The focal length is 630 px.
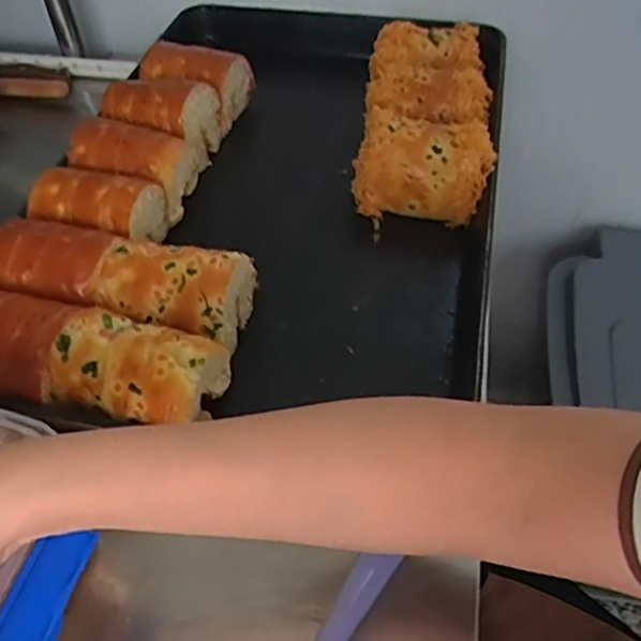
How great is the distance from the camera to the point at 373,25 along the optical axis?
77.5 cm

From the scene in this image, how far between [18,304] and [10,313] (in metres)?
0.010

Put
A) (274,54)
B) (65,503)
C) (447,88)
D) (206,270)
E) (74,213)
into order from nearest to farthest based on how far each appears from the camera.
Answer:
1. (65,503)
2. (206,270)
3. (74,213)
4. (447,88)
5. (274,54)

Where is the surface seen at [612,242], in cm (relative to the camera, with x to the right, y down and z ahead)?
(41.0, -10.9, 89.0)

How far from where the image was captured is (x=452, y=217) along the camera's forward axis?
59.3 cm

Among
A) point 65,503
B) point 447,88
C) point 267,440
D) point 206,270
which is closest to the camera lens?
point 65,503

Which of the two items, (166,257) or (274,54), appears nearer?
(166,257)

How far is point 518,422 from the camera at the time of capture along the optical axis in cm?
28.8

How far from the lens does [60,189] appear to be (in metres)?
0.541

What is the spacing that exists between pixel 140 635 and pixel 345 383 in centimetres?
22.0

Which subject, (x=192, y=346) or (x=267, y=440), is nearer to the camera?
(x=267, y=440)

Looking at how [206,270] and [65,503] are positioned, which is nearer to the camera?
[65,503]

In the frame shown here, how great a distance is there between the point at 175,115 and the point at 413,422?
45.5 centimetres

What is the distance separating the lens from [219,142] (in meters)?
0.701

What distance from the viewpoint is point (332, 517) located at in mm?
282

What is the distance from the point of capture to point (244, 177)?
0.691 m

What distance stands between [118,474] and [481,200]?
427 millimetres

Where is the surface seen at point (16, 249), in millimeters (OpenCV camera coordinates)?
(-231, -54, 483)

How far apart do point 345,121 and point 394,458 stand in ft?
1.949

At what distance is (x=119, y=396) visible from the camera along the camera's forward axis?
1.372 ft

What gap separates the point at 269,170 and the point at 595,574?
21.23 inches

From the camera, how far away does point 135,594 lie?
0.391m

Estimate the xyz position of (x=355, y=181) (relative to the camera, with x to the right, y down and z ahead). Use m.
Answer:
(0.034, -0.134, 0.614)
